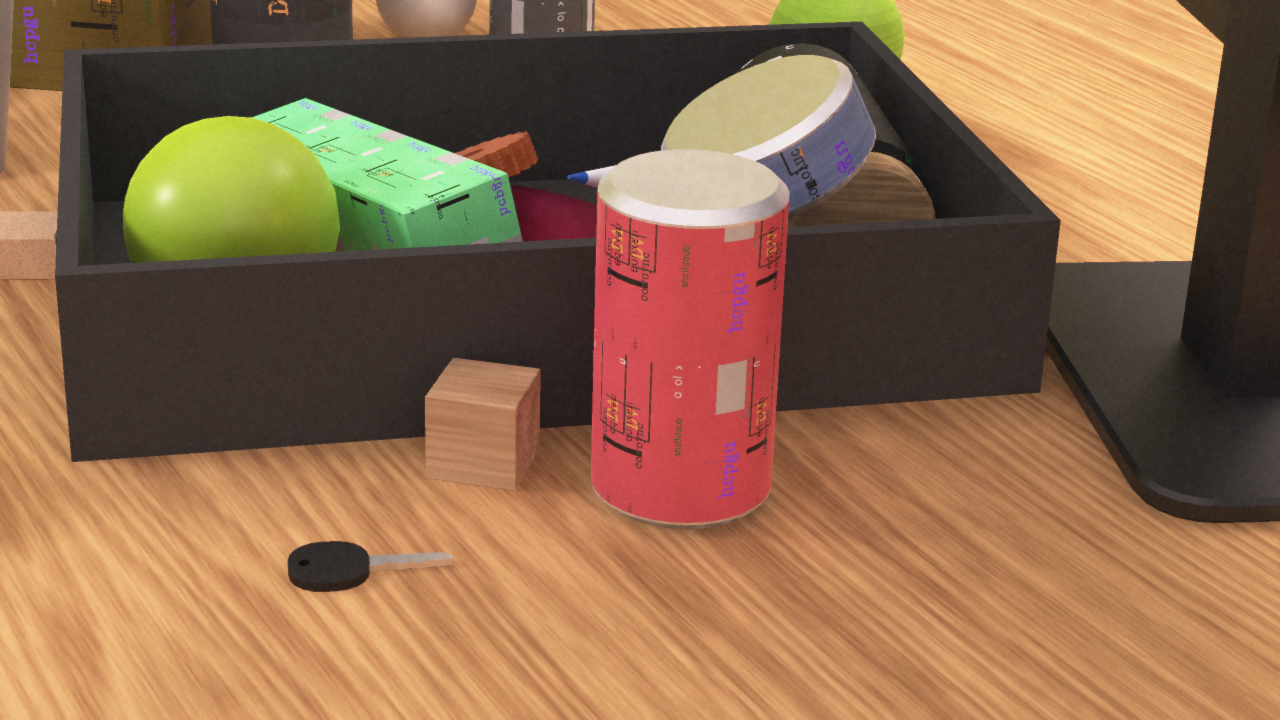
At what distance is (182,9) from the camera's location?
1217 millimetres

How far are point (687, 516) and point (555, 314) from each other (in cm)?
10.2

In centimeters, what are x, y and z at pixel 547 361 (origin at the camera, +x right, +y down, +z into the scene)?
(-3.5, 0.1, 86.0)

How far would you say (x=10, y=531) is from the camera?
2.590ft

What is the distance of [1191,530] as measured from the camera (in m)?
0.816

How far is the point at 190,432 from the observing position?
841 millimetres

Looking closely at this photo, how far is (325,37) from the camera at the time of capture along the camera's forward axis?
1205mm

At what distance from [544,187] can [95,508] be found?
0.350 m

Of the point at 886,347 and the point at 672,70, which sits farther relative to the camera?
the point at 672,70

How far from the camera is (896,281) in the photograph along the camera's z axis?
2.878ft

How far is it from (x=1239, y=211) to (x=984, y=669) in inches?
9.62

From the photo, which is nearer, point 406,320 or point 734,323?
point 734,323

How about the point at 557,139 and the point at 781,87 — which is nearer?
the point at 781,87

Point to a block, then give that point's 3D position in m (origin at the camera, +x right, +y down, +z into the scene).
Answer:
(482,423), at (-0.057, 0.023, 0.817)

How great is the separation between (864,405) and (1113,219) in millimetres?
248

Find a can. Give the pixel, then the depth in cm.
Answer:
(785, 124), 90.0 cm

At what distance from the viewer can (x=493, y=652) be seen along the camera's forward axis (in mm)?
730

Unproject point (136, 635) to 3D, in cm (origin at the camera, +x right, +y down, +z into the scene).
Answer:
(-16.3, 8.9, 73.2)

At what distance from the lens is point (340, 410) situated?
85.0cm
